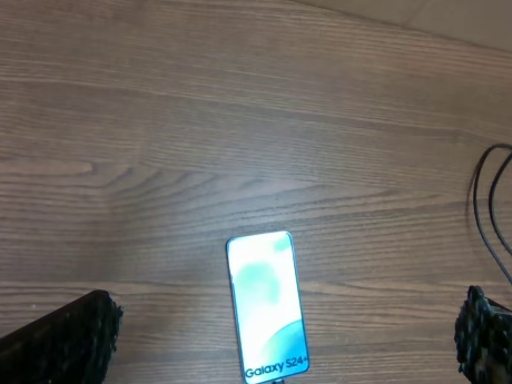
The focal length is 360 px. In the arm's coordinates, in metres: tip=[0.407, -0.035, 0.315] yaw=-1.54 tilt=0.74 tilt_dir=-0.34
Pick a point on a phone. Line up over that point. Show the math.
Phone: pixel (261, 254)
Going straight down, the gripper lands at: (198, 276)
Error right in the image ~ 0.068 m
Error up in the image ~ 0.024 m
Image right, in the arm's axes = (cos(yaw), sin(yaw)) = (cos(-1.54), sin(-1.54)) = (0.031, -1.000)
Image up, in the arm's axes = (-sin(yaw), cos(yaw)) = (1.000, 0.031)
Move = error right * image right + error up * image up = 0.068 * (0.031, -1.000) + 0.024 * (1.000, 0.031) = (0.026, -0.067) m
New position = tip + move = (0.407, -0.035) + (0.026, -0.067) = (0.433, -0.102) m
Length of the move = sqrt(0.026**2 + (-0.067)**2) = 0.072 m
Already lined up (within 0.02 m)? 0.072 >= 0.02, so no
